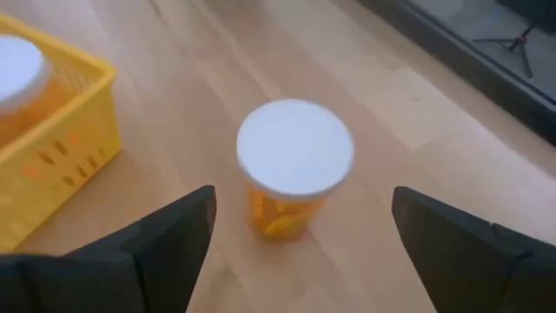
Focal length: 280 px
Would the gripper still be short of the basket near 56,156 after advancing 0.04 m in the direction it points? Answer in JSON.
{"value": false}
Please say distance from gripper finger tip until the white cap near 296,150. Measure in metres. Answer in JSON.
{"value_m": 0.021}
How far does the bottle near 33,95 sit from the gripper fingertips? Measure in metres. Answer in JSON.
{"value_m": 0.119}
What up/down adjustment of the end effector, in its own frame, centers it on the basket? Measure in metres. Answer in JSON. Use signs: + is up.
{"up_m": 0.010}
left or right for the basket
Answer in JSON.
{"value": "left"}
